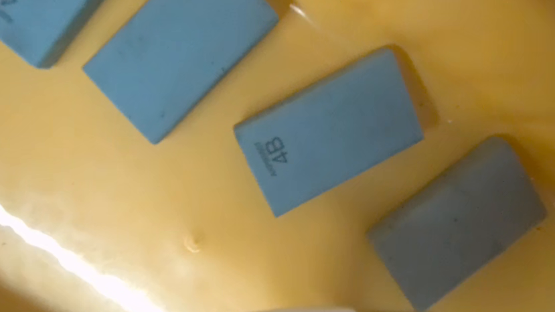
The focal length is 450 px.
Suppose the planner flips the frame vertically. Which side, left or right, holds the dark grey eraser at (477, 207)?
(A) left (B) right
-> (B) right
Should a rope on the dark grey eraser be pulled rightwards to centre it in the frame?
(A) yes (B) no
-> (B) no
